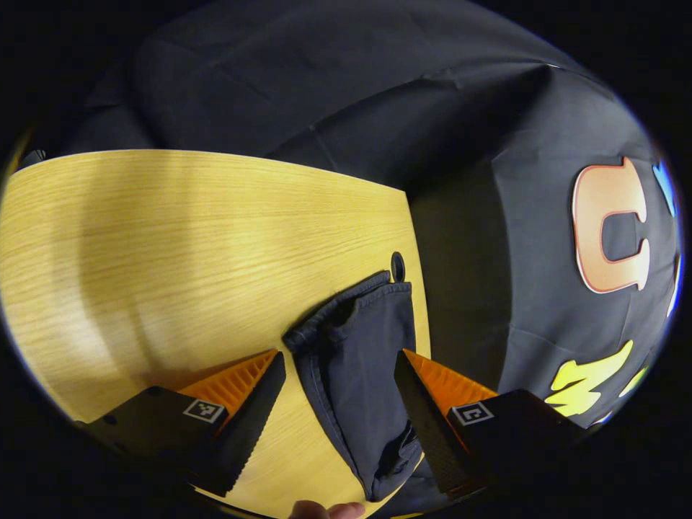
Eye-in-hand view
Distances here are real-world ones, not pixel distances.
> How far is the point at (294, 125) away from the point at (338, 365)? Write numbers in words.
forty-nine centimetres
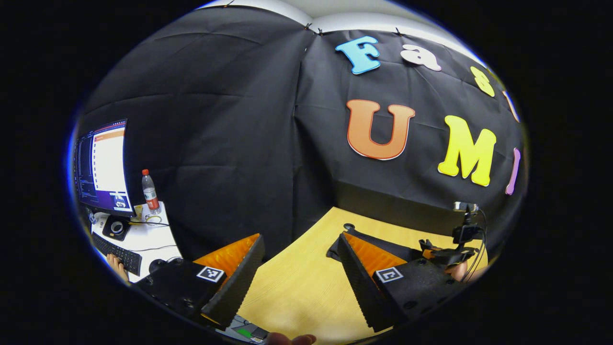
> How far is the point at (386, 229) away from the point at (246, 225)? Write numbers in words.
sixty-nine centimetres
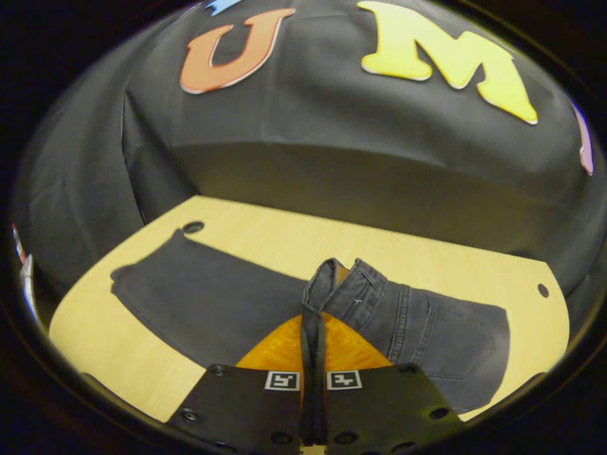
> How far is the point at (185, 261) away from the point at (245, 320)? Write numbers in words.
seventeen centimetres
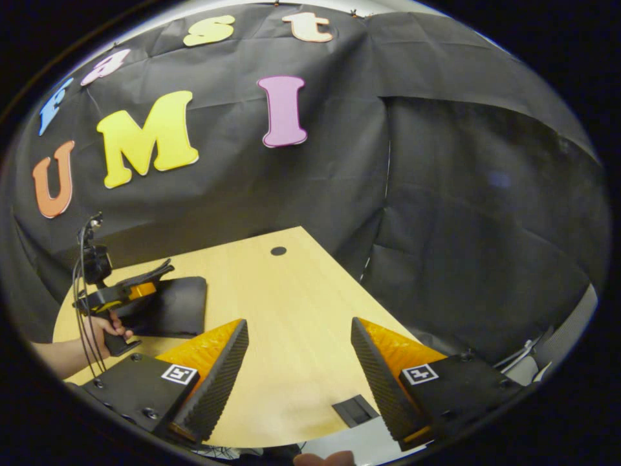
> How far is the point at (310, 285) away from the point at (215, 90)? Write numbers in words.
seventy-eight centimetres
